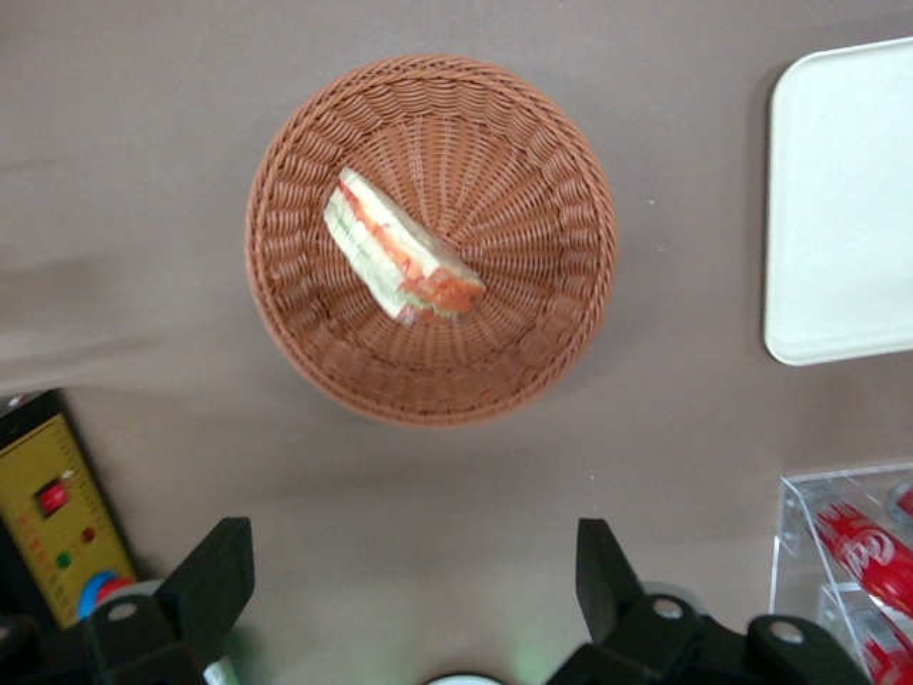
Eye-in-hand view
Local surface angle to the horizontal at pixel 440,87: 63 degrees
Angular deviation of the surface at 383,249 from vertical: 42 degrees
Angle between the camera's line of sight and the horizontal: 72 degrees
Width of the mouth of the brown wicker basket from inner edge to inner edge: 10.8 in
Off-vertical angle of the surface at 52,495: 1 degree
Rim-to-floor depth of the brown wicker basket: 1.7 in
